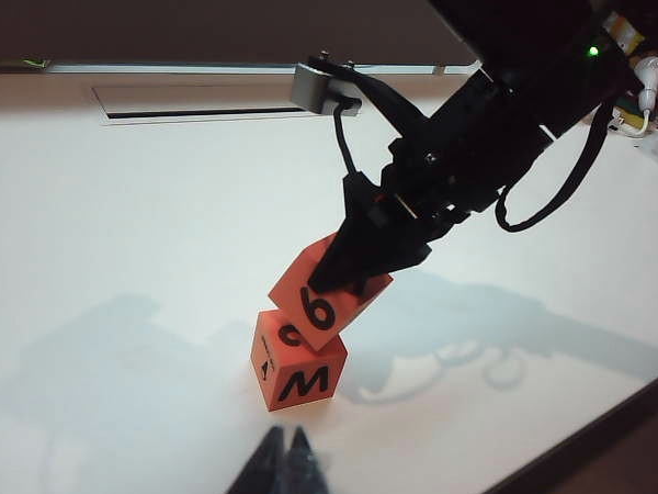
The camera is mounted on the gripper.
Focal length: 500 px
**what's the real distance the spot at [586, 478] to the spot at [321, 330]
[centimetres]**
105.5 centimetres.

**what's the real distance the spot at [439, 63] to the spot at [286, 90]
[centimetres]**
39.1 centimetres.

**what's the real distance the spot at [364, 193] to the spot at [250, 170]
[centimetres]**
35.4 centimetres.

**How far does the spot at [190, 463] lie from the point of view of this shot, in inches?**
12.4 inches.

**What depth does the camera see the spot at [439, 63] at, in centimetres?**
103.8 centimetres.

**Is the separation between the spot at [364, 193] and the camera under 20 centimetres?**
No.

